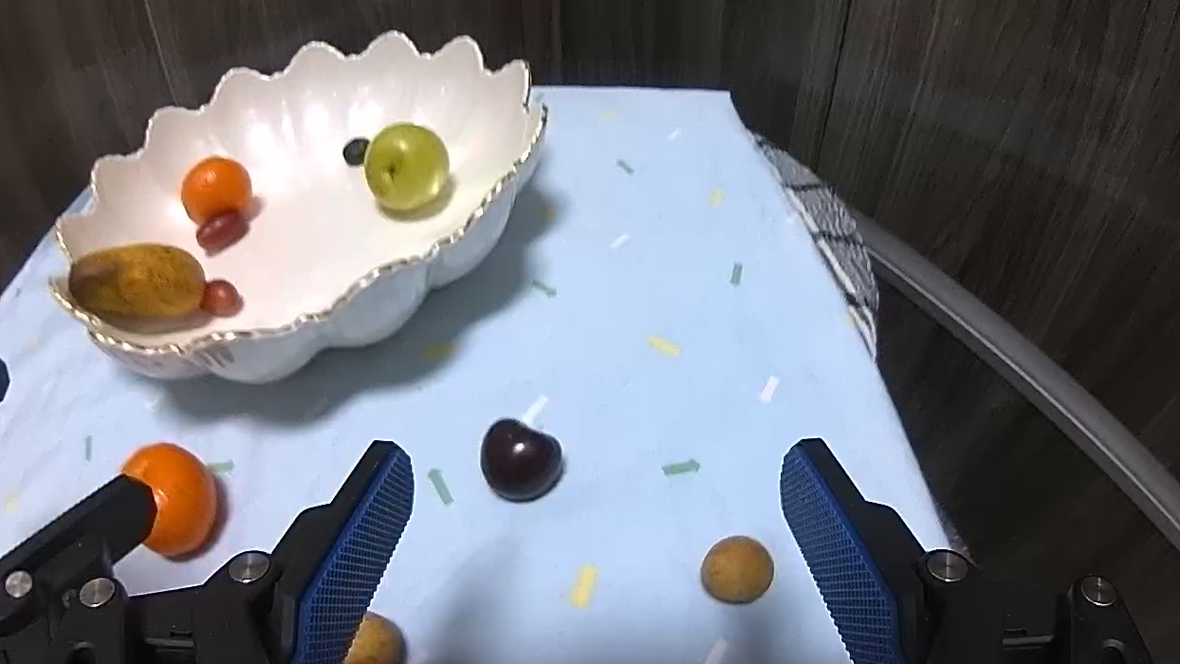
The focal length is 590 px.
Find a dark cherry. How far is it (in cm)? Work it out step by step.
Position in the image: (522, 459)
Opposite edges: (481, 444), (557, 483)
Size in the image = √((557 − 481)² + (483 − 444)²) = 85 px
Actual size ≈ 3.0 cm
Distance = focal length × actual size ÷ size in the image = 590 × 3.0 ÷ 85 = 20.8 cm
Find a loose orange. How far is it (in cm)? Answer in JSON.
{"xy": [175, 497], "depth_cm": 16.5}
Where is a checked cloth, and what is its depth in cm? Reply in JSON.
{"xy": [825, 225], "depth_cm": 32.2}
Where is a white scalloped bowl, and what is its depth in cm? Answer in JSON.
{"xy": [436, 272], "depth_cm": 23.1}
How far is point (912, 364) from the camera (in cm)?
40.5
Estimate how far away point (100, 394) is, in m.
0.223
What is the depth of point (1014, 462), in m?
0.338
